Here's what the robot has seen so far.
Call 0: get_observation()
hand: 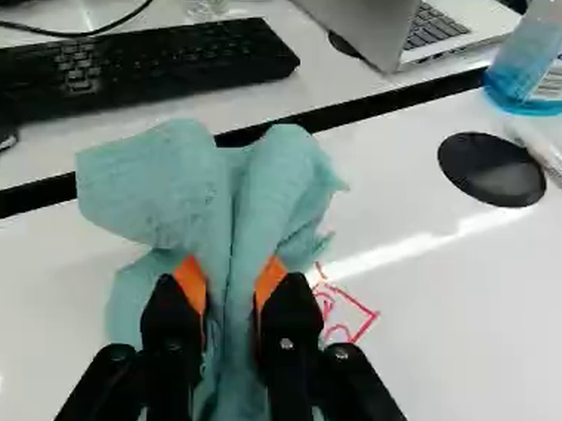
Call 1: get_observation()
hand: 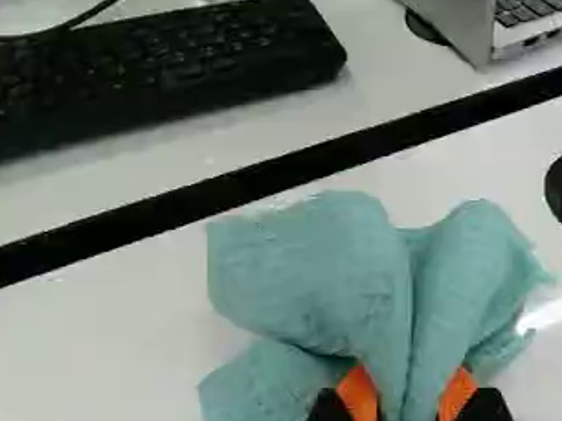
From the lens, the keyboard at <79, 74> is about 35.8 centimeters away.
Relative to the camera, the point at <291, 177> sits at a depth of 31.6 centimeters.
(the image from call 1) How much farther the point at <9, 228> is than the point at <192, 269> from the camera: 4.4 centimeters.
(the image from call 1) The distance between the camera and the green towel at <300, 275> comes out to 18.2 centimeters.
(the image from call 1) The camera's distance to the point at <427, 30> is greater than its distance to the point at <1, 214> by 5.0 centimeters.
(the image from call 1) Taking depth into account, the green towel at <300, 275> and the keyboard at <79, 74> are 24.6 centimeters apart.
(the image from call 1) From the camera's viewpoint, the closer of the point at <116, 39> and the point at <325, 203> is the point at <325, 203>.
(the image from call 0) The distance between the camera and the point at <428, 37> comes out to 43.0 centimeters.
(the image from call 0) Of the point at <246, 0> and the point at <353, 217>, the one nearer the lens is the point at <353, 217>.
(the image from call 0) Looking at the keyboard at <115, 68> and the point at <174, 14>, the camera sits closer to the keyboard at <115, 68>.
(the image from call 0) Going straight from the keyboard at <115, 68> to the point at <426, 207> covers 31.5 centimeters.
